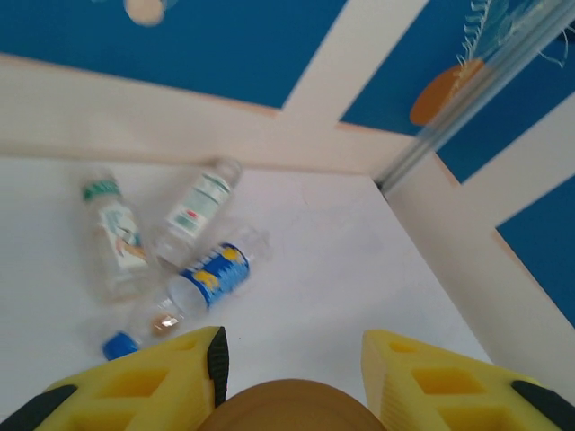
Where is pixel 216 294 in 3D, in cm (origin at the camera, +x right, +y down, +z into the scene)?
(-7.8, 8.6, 38.1)

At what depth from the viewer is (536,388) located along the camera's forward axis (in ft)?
0.202

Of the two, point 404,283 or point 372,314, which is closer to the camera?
point 372,314

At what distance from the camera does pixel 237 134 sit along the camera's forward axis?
0.556 meters

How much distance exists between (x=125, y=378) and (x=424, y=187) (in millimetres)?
825

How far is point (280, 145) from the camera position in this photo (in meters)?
0.618

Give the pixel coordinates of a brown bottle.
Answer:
(289, 409)

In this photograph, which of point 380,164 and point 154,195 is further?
point 380,164

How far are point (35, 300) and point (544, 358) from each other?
785mm

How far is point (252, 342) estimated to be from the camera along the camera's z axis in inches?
16.78

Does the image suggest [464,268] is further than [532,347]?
Yes

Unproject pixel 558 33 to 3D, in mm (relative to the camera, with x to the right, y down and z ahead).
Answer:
(469, -315, 608)

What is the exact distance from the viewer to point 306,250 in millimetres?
574

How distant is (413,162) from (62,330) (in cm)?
73.3

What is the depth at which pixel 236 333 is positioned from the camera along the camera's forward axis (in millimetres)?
423

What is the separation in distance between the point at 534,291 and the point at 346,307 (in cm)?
37.8

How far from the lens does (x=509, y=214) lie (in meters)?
0.673

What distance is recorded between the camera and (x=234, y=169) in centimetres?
53.8
